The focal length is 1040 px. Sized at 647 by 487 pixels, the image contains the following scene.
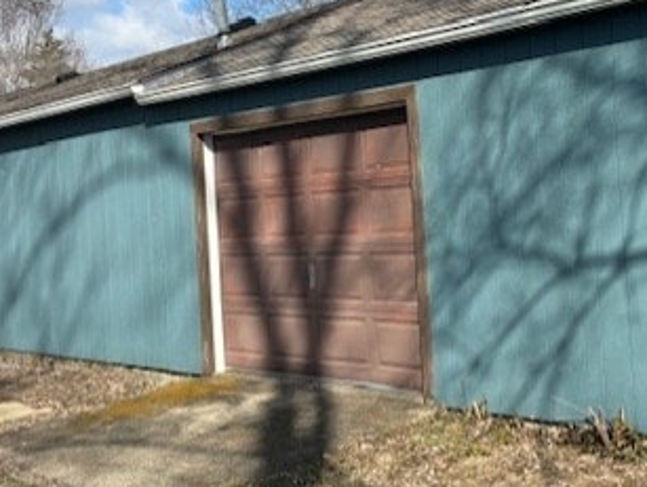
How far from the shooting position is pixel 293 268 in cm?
905

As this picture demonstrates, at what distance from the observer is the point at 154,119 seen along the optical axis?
10431 millimetres

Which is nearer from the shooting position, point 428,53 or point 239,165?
point 428,53

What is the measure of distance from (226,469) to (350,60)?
3129 mm

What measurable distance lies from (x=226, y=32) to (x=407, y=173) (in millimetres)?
5929

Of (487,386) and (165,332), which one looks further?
(165,332)

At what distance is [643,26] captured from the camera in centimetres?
598

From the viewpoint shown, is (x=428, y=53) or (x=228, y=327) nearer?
(x=428, y=53)

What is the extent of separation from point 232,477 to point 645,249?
2856 millimetres

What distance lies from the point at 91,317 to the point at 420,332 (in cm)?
498

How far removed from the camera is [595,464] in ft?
19.6

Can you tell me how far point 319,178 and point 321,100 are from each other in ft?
2.20

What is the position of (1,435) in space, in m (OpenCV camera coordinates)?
(-2.44, 1.46, 8.50)

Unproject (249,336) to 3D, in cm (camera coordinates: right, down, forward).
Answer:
(-65, 83, 969)

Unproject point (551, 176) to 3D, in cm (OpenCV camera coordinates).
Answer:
(147, -43, 662)

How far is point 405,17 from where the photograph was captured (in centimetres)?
835

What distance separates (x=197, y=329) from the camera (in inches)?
395

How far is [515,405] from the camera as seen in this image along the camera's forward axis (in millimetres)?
6985

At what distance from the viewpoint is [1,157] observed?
13103 millimetres

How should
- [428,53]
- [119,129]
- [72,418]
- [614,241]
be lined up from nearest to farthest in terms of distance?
[614,241]
[428,53]
[72,418]
[119,129]

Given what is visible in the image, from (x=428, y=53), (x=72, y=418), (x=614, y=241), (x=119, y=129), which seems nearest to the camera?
(x=614, y=241)

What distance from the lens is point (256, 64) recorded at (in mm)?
9042

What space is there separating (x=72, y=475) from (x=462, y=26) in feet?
12.7
